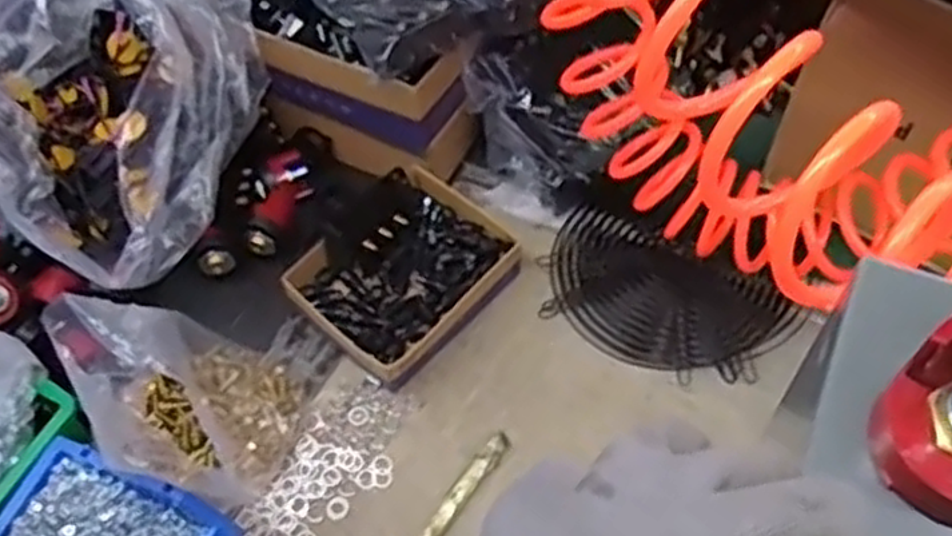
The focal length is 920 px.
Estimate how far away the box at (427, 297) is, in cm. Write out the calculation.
Edges: (332, 341), (471, 202)
Physical size ≈ 17.1 cm
Apparent size = √((471 - 332)² + (341 - 202)²) = 197 px
Depth = focal length × physical size / apparent size = 920 × 17.1 / 197 = 79.9 cm
